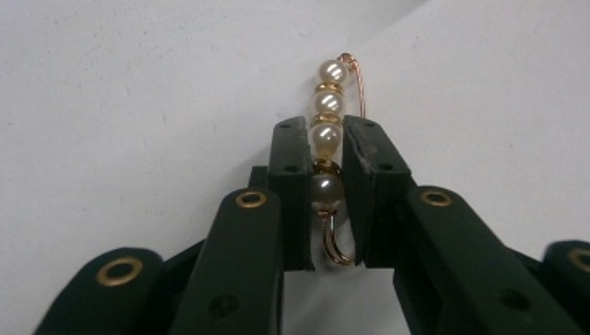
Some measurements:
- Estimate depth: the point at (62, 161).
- I'd estimate 11.3 centimeters.
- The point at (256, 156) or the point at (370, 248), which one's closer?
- The point at (370, 248), by the look of it.
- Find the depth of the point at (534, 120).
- The depth is 12.8 centimeters.
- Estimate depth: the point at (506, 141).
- 12.3 centimeters from the camera.
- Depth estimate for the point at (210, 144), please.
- 11.8 centimeters from the camera.
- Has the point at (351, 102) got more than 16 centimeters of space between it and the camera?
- no
